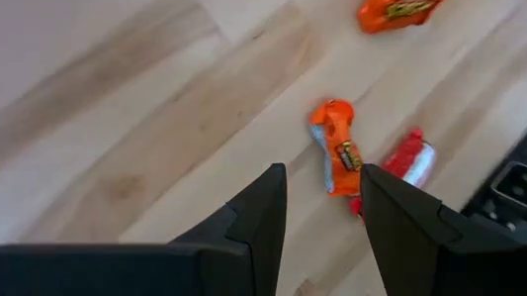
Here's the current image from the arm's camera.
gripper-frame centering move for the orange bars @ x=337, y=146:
1.8 cm to the right, 3.4 cm down
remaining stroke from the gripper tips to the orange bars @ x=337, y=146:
10.0 cm
